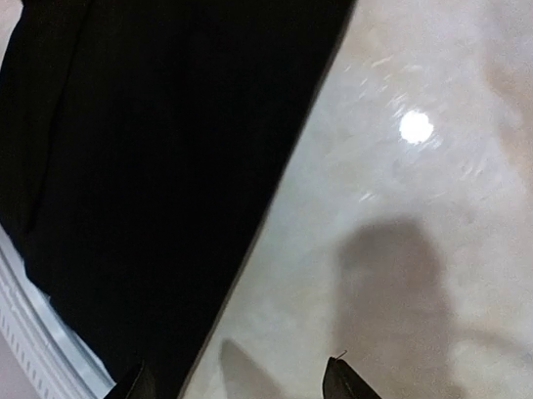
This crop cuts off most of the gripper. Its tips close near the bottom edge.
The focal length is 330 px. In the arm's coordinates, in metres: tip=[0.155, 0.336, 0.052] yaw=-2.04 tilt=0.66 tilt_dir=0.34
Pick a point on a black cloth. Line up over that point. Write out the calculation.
Black cloth: at (154, 97)
Where the gripper would land: (289, 335)
Error right in the picture ≈ -0.068 m
Error up in the picture ≈ 0.110 m
Picture right, in the arm's axes = (cos(yaw), sin(yaw)) = (cos(-2.04), sin(-2.04)) = (-0.452, -0.892)
Picture up, in the arm's axes = (-sin(yaw), cos(yaw)) = (0.892, -0.452)
Move = error right * picture right + error up * picture up = -0.068 * (-0.452, -0.892) + 0.110 * (0.892, -0.452) = (0.129, 0.011) m
Goal = tip + move = (0.155, 0.336) + (0.129, 0.011) = (0.284, 0.347) m
Distance to move = sqrt(0.129^2 + 0.011^2) = 0.129 m
Lined up already (within 0.02 m)? 0.129 >= 0.02, so no
